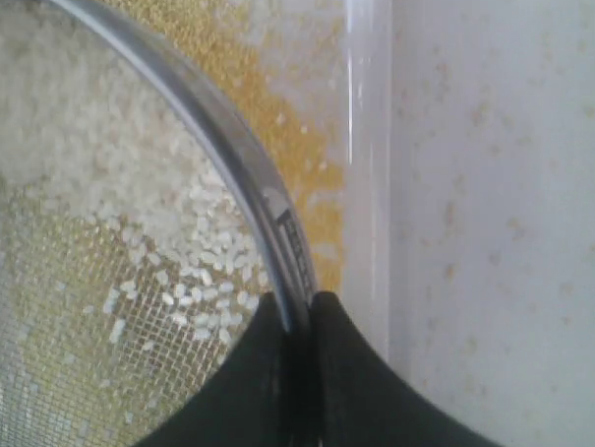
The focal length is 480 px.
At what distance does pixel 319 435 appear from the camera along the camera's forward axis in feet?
0.33

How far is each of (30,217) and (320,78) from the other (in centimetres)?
11.1

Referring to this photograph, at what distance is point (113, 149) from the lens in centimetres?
14.9

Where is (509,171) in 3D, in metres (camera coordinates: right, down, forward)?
(0.075, -0.018, 0.174)

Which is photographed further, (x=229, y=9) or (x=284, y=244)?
(x=229, y=9)

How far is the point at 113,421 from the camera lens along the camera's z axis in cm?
16.4

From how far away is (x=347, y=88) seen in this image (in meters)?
0.18

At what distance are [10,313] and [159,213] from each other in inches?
2.51

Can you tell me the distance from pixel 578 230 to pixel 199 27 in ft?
0.51

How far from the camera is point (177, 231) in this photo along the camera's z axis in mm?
152

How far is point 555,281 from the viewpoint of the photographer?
0.584 feet

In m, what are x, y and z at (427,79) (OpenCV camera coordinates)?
(0.047, -0.052, 0.173)

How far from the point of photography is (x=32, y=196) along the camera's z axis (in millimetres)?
156

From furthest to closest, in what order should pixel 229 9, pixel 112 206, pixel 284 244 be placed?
pixel 229 9
pixel 112 206
pixel 284 244

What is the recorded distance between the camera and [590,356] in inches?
7.12

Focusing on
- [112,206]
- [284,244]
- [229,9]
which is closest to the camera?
[284,244]

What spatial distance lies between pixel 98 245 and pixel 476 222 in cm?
13.2

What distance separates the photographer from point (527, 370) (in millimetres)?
188

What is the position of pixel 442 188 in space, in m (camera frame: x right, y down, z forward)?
(0.054, -0.013, 0.181)

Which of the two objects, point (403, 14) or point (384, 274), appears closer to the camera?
point (403, 14)

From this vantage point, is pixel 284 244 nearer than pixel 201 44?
Yes

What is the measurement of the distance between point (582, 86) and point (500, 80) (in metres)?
0.03

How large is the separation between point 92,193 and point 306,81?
0.09 metres
